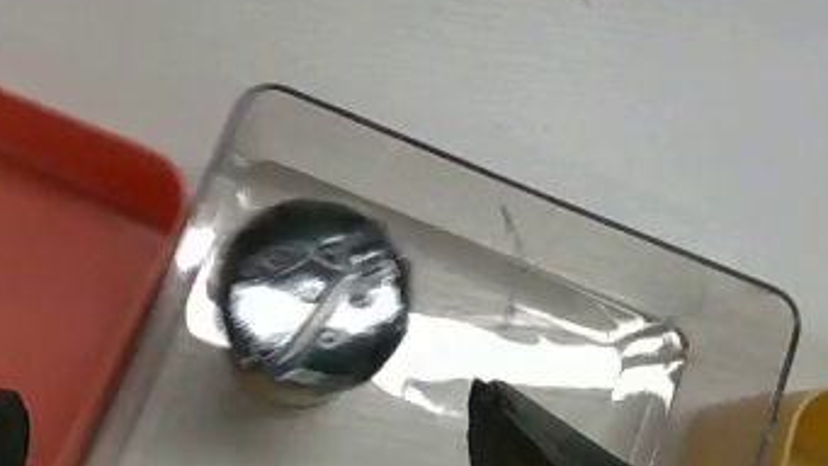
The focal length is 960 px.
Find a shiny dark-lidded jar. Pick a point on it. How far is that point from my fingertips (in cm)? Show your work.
Where the fingertips would meet: at (245, 405), depth ≈ 14.9 cm
Shiny dark-lidded jar: at (316, 299), depth ≈ 18.8 cm
Ahead = object depth - fingertip depth = 18.8 - 14.9 = 3.9 cm
Right of the fingertips ≈ 1.3 cm
Down from the fingertips ≈ -1.6 cm
Straight-line distance = sqrt(ahead^2 + right^2 + down^2) = sqrt(3.9^2 + 1.3^2 + (-1.6)^2) = 4.4 cm
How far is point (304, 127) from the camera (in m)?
0.305
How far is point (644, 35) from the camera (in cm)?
31.7
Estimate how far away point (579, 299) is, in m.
0.299
